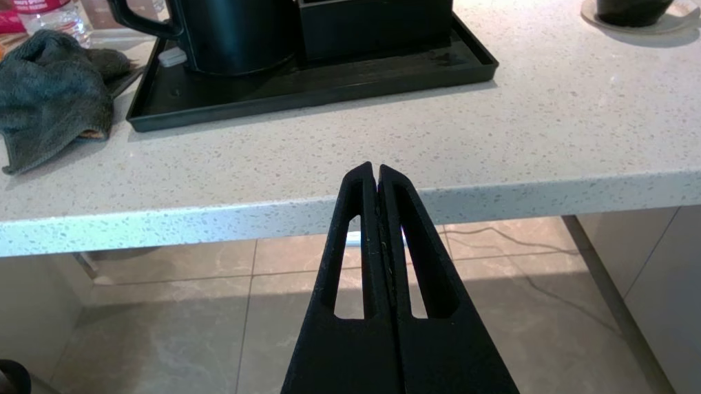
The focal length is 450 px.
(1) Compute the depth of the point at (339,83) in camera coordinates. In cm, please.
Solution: 45.5 centimeters
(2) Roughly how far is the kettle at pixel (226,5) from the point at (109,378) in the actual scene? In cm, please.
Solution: 111.0 centimeters
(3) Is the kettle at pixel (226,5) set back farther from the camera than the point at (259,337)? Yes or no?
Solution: No
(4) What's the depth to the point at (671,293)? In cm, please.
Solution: 95.0 centimeters
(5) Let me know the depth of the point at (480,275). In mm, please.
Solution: 1288 millimeters
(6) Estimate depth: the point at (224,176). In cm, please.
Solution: 36.4 centimeters
